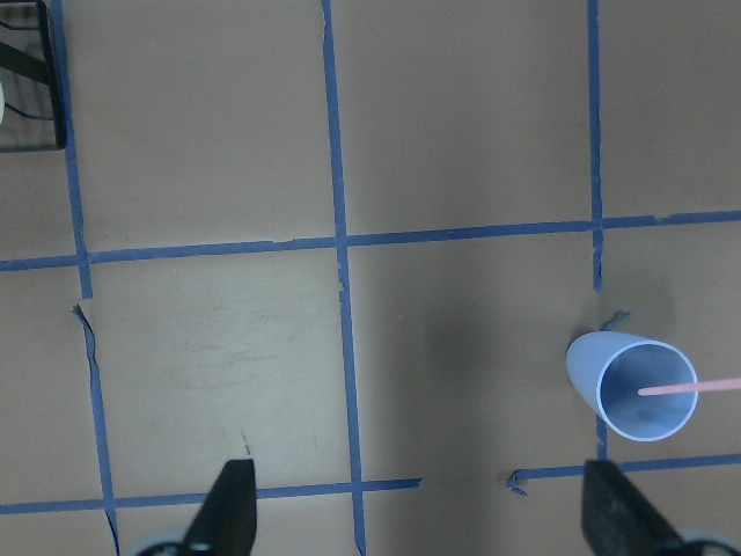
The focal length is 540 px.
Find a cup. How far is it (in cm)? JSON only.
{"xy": [631, 370], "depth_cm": 49.2}
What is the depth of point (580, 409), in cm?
52.1
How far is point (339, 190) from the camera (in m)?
0.499
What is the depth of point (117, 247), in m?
0.501
